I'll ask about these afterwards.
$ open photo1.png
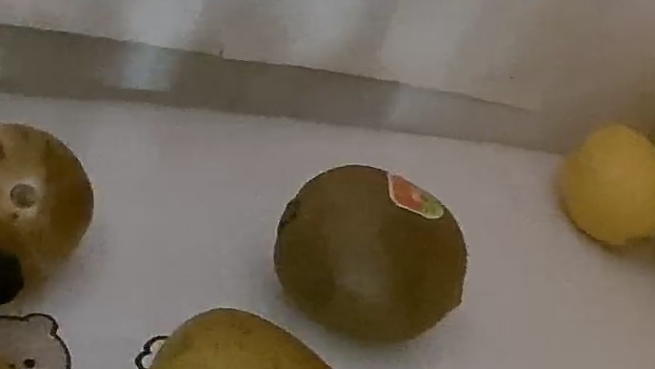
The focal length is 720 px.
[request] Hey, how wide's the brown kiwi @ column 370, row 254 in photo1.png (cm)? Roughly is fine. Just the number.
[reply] 6
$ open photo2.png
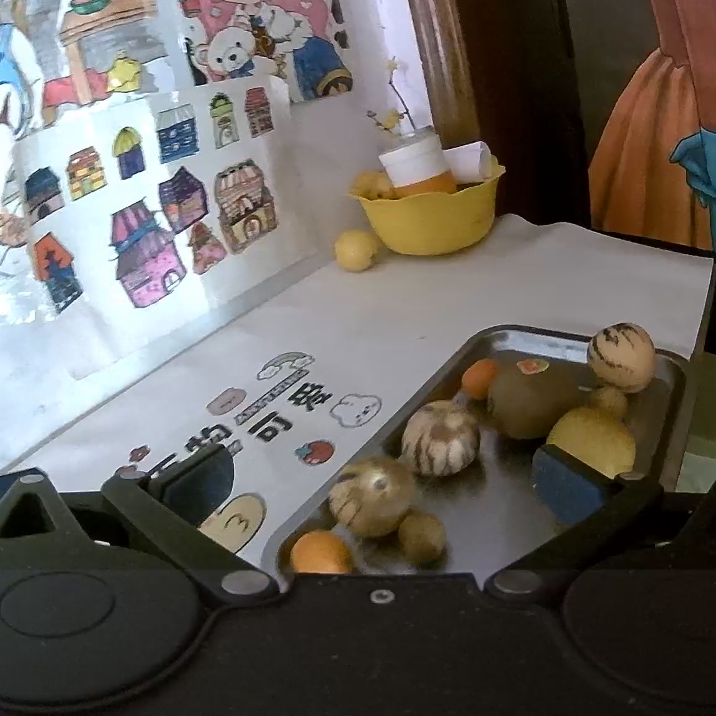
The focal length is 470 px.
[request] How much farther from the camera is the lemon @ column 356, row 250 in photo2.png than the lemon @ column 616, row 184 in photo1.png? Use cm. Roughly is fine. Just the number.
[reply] 29
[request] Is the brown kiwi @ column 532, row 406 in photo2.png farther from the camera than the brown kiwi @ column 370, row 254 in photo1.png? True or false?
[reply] true
